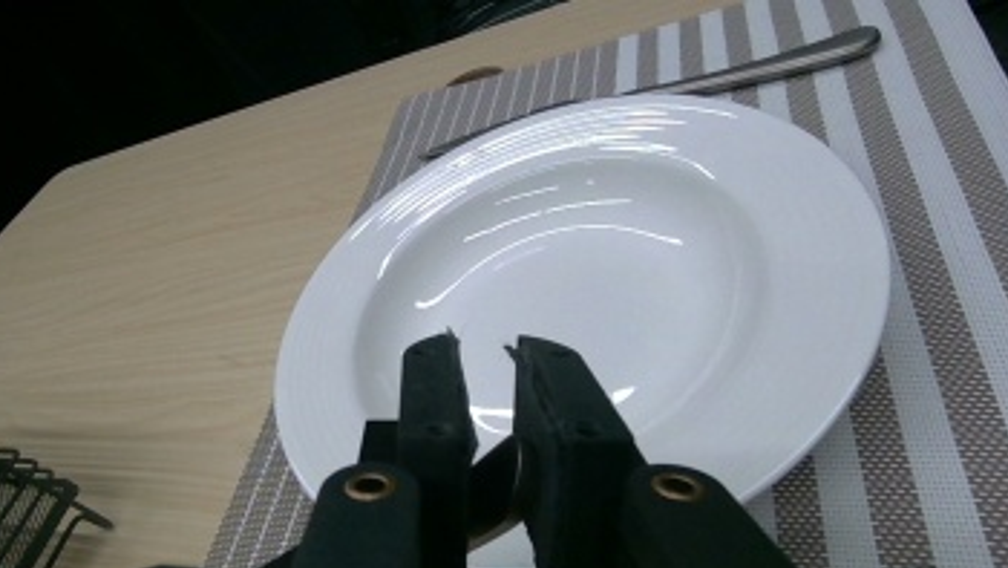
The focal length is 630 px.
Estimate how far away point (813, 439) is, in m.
0.149
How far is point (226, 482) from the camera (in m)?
0.280
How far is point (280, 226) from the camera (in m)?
0.407
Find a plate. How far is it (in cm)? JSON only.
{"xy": [646, 229], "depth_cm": 25.2}
